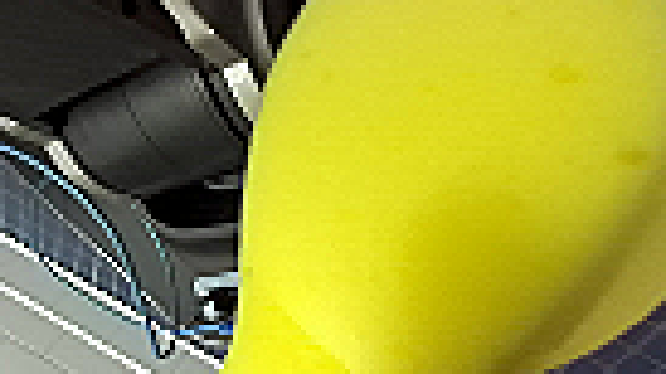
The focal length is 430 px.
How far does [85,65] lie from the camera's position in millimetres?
209

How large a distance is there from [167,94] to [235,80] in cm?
4.5

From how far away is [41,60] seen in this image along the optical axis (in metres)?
0.203

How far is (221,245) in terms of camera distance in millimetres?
381

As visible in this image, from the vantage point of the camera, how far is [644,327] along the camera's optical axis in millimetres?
664

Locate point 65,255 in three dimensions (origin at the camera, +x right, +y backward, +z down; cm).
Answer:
(-64.1, -99.3, 16.3)

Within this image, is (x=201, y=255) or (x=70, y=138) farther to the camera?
(x=201, y=255)

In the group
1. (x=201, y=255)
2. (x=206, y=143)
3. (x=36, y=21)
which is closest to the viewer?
(x=36, y=21)

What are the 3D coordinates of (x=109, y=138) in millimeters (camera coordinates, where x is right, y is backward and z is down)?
(-139, -263, -30)

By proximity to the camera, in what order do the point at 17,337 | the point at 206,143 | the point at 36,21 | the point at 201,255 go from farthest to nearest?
the point at 17,337 > the point at 201,255 > the point at 206,143 > the point at 36,21

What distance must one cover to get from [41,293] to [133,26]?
1004 mm

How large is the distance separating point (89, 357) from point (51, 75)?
87.2 cm

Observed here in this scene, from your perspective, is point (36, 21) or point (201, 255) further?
point (201, 255)

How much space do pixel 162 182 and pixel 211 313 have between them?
0.177 meters

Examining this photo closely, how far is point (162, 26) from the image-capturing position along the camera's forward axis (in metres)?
0.193

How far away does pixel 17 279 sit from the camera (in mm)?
947

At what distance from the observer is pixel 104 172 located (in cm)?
28.4

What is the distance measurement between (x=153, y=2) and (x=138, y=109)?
75mm

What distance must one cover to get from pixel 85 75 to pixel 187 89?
0.050 metres

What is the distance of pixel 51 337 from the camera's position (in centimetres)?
87.8

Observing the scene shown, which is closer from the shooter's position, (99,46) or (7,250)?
(99,46)

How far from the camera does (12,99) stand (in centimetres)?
23.1

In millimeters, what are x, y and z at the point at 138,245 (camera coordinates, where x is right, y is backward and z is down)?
(-195, -418, 59)
